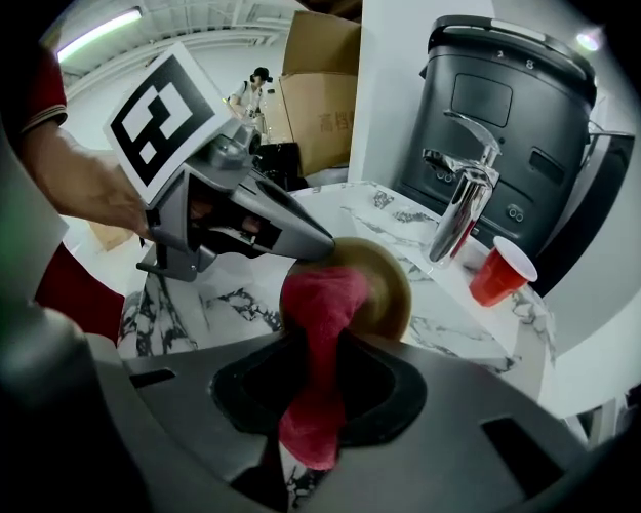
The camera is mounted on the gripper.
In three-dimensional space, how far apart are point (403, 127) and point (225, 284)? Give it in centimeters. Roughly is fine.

89 cm.

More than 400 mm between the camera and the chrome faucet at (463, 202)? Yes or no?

No.

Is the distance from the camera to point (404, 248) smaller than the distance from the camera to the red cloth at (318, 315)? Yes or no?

No.

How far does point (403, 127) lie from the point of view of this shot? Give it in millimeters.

517 mm.

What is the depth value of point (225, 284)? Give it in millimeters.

305 mm.

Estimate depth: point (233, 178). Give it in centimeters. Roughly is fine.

8 cm.

